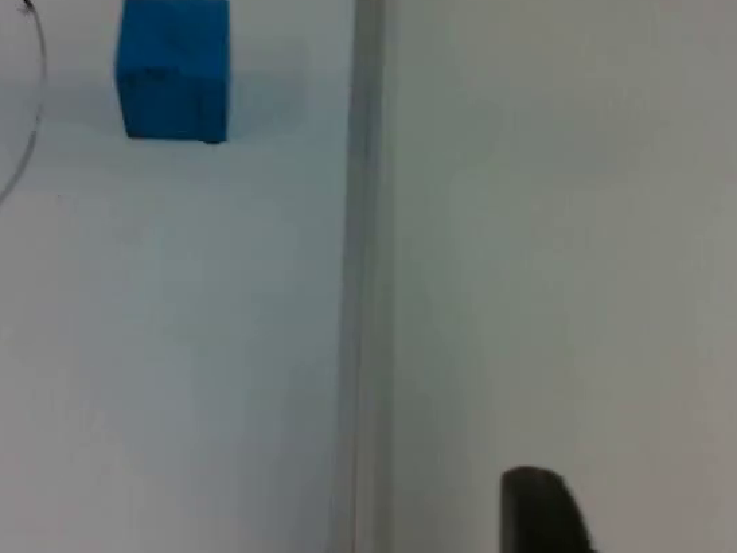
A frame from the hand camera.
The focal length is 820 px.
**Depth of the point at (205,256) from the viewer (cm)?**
38.5 cm

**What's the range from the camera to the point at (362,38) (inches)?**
18.1 in

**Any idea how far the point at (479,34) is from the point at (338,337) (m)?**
0.206 m

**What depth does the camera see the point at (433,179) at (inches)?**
16.5 in

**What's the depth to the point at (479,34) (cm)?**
47.1 cm

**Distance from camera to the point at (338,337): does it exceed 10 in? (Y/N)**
Y

